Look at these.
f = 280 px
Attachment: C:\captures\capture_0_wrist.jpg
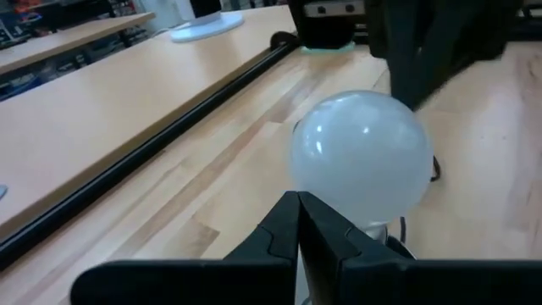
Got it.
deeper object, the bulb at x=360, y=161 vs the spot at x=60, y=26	The spot at x=60, y=26.
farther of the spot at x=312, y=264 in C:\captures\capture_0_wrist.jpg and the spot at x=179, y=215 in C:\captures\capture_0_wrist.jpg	The spot at x=179, y=215 in C:\captures\capture_0_wrist.jpg.
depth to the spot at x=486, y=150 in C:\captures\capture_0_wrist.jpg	28.3 centimetres.
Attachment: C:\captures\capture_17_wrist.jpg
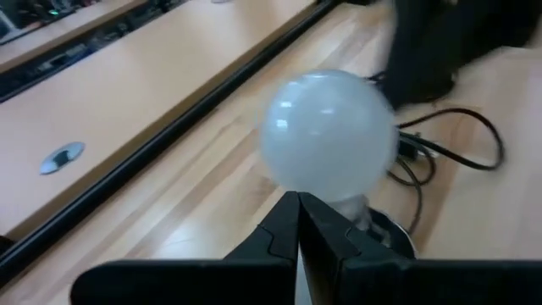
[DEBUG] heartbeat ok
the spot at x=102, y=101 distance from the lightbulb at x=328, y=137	62.9 centimetres.
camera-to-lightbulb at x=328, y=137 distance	10.7 centimetres.
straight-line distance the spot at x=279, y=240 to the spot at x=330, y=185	5.2 centimetres.
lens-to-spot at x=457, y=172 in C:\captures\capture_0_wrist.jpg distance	26.8 centimetres.
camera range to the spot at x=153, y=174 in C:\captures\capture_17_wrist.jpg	35.5 centimetres.
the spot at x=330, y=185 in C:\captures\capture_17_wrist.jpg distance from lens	11.2 centimetres.
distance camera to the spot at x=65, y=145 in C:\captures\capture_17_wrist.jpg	47.1 centimetres.
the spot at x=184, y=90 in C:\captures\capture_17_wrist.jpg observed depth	50.2 centimetres.
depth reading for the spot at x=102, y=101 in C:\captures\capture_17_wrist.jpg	58.8 centimetres.
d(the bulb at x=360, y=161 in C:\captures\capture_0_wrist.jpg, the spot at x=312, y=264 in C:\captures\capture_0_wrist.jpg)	4.8 centimetres.
